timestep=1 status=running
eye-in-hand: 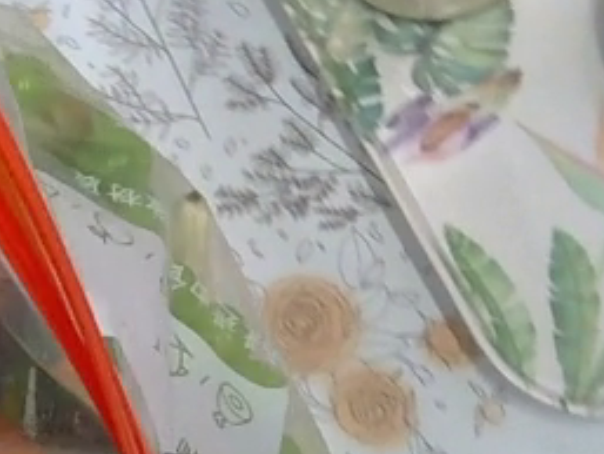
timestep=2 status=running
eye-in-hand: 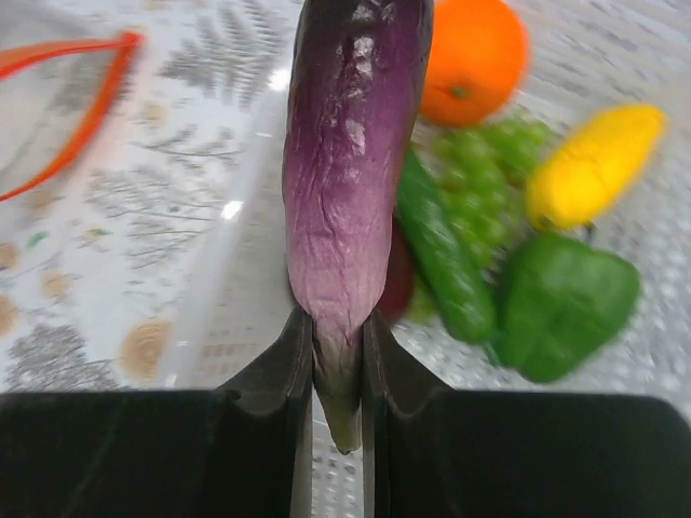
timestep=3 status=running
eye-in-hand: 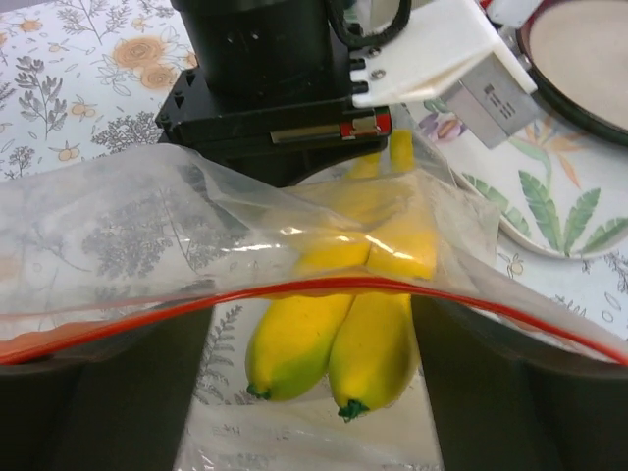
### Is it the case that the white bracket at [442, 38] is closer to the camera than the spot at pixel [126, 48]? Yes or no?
Yes

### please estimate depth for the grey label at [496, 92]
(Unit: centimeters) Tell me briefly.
About 15.1 centimetres.

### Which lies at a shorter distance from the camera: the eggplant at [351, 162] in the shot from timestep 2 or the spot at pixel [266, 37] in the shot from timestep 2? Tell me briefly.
The eggplant at [351, 162] in the shot from timestep 2.

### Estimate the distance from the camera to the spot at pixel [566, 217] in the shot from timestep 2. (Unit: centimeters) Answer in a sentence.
It's 25.0 centimetres away.

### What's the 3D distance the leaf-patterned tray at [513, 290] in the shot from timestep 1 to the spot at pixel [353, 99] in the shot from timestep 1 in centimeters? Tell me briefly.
Around 10.2 centimetres, point to point.

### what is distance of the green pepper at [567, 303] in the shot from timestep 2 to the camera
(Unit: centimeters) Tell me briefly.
Looks like 24.6 centimetres.

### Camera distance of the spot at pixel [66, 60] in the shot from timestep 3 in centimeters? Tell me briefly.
Roughly 33.6 centimetres from the viewpoint.

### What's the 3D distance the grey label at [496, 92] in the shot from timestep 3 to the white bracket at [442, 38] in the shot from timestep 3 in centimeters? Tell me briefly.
Around 3.1 centimetres, point to point.

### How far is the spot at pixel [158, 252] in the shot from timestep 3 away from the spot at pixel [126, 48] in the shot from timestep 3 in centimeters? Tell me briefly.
roughly 22.2 centimetres

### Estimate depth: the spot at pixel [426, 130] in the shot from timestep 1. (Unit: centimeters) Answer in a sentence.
The depth is 39.0 centimetres.

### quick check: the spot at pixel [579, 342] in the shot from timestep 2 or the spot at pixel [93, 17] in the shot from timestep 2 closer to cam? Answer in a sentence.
The spot at pixel [579, 342] in the shot from timestep 2 is nearer.

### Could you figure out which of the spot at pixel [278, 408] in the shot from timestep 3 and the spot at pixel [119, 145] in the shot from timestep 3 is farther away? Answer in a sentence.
I think the spot at pixel [119, 145] in the shot from timestep 3.

